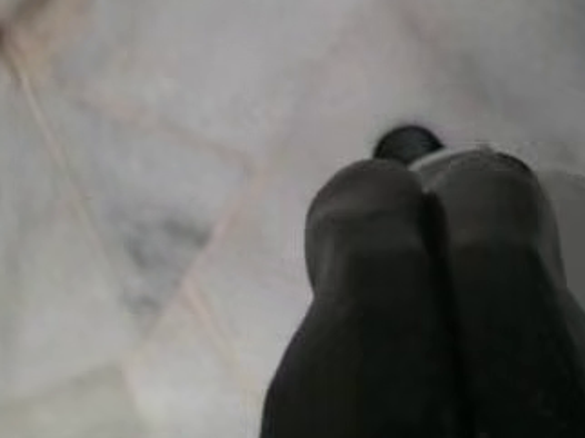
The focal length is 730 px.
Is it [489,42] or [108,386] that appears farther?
[108,386]

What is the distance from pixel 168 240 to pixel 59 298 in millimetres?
113

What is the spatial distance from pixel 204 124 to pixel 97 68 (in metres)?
0.104

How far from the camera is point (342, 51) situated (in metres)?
0.599

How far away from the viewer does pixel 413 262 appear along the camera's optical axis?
0.234ft

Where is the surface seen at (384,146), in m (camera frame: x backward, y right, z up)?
(-0.600, 0.077, 0.059)

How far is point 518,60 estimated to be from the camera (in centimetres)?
57.9

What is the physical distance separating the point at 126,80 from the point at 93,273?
0.170 meters

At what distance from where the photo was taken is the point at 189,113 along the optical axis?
0.627 metres

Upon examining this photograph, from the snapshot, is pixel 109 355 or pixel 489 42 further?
pixel 109 355

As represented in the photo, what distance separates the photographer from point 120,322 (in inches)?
26.19

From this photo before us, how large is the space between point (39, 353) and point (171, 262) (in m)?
0.149

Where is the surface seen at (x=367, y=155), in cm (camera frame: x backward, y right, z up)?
(-60.9, 6.4, 5.3)

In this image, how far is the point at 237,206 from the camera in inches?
24.91

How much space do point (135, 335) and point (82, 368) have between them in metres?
0.058

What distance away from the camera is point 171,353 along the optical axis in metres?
0.662

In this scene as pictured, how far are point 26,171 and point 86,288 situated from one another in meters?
0.114

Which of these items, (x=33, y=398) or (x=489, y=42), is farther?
(x=33, y=398)

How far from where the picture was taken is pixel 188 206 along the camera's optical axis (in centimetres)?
64.0

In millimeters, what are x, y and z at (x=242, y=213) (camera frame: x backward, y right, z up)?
(-633, -41, 4)

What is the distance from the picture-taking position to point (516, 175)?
88mm
